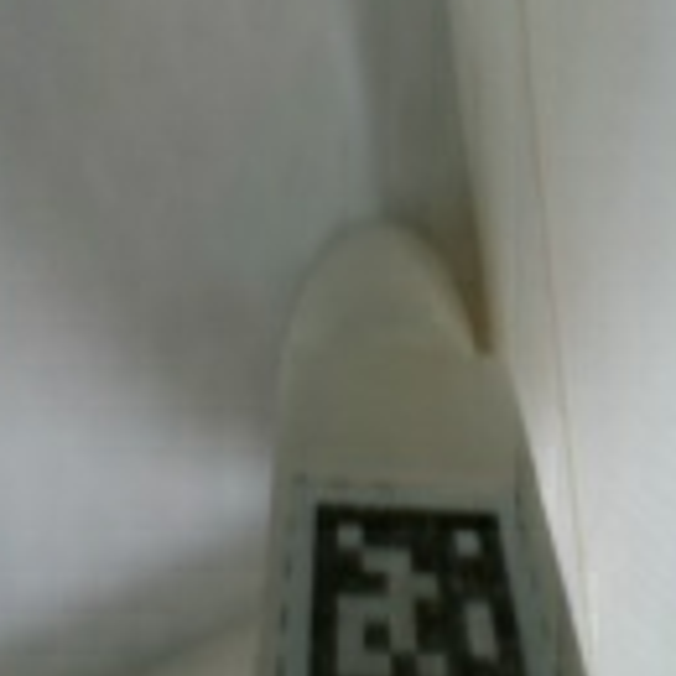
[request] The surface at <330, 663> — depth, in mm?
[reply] Around 80 mm.
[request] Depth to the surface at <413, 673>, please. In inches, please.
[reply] I'd estimate 3.1 in.
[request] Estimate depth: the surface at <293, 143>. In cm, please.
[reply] About 13.3 cm.
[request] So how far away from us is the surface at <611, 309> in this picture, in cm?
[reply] The depth is 11.1 cm.
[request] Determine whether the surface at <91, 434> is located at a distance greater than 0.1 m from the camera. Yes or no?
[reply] Yes.
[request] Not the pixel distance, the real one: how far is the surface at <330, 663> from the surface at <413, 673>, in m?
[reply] My estimate is 0.008 m.
